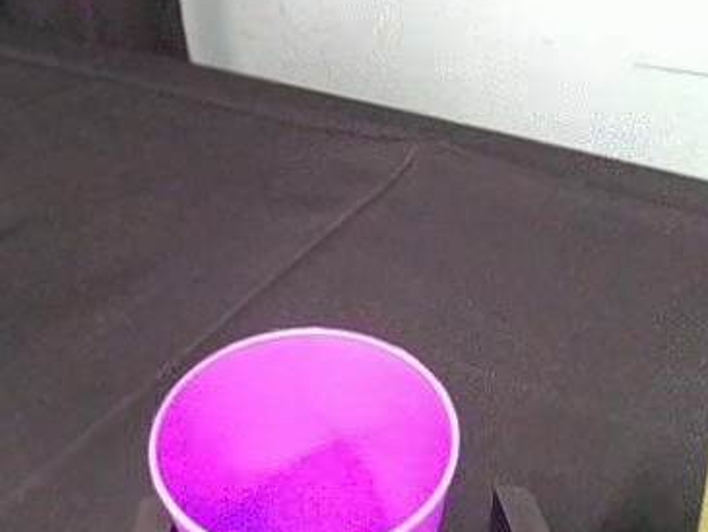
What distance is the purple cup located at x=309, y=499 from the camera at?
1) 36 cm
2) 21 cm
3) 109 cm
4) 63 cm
2
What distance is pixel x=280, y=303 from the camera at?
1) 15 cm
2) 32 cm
2
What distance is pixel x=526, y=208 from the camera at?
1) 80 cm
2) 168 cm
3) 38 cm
3
